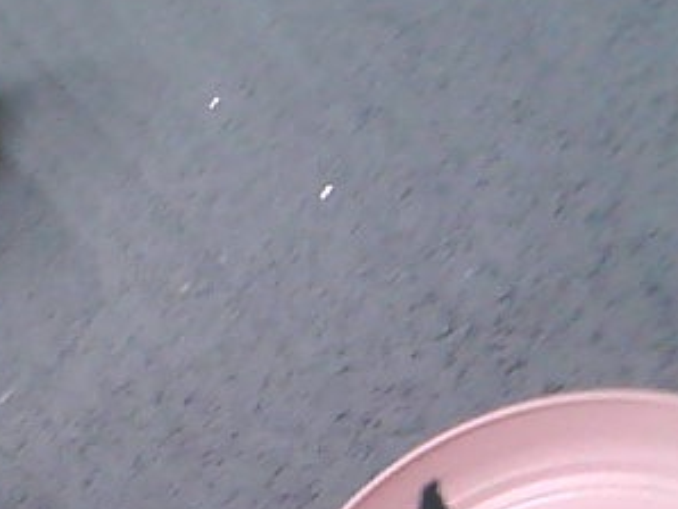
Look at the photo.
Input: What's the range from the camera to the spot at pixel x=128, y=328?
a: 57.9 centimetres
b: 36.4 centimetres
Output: a
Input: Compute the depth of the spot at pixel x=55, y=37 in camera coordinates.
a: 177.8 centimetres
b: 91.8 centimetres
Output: b
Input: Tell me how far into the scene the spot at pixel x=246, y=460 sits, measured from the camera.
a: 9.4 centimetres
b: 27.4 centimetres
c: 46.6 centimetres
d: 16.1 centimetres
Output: c
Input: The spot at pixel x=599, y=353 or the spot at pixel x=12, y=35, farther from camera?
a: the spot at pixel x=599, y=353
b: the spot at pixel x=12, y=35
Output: b
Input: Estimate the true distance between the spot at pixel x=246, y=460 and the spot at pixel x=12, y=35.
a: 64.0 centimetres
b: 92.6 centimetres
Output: a
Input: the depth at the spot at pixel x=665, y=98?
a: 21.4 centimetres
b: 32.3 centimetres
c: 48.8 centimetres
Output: c
